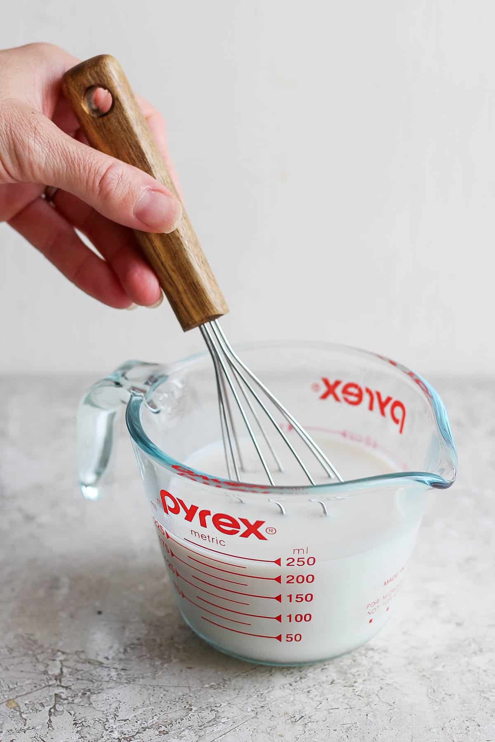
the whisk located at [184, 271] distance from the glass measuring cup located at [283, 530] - 0.096 meters
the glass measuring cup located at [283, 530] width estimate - 0.106 meters
